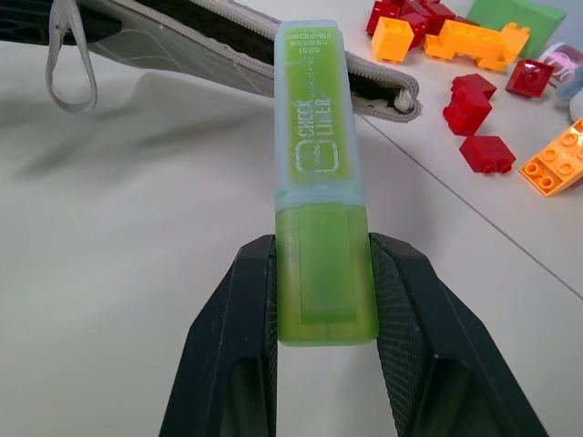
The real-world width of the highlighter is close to 2.3 cm.
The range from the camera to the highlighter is 9.7 cm.
